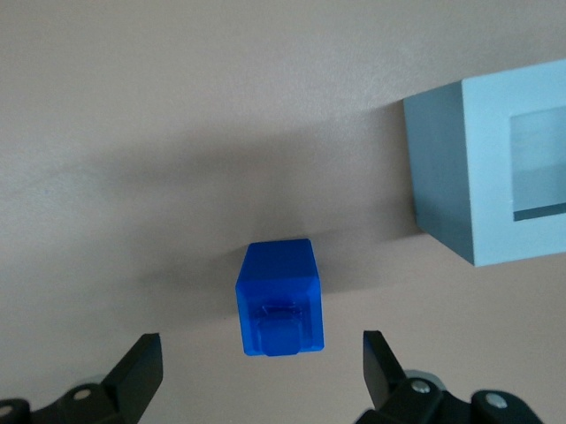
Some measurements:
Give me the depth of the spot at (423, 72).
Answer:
Estimated at 22.3 cm.
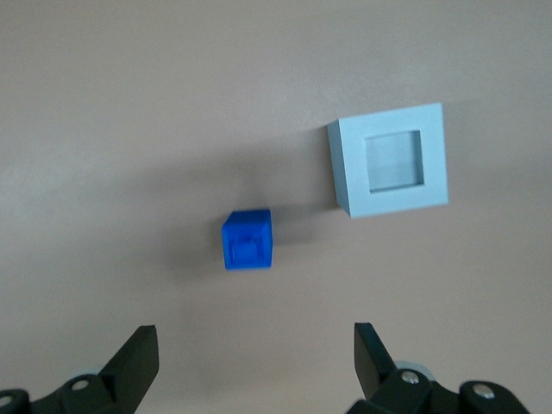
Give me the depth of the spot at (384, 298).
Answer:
Estimated at 40.2 cm.
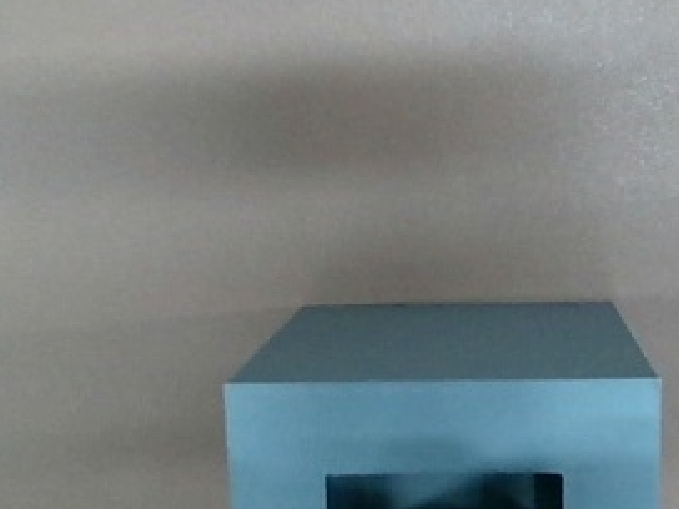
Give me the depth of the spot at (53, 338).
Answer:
Estimated at 29.6 cm.
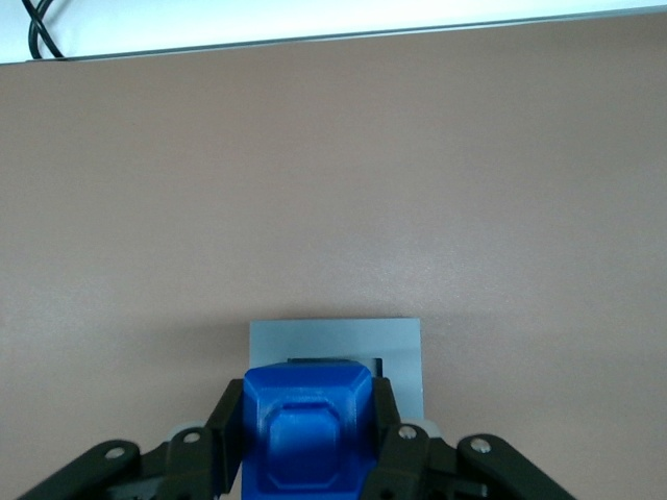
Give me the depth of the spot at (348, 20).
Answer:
Estimated at 32.8 cm.
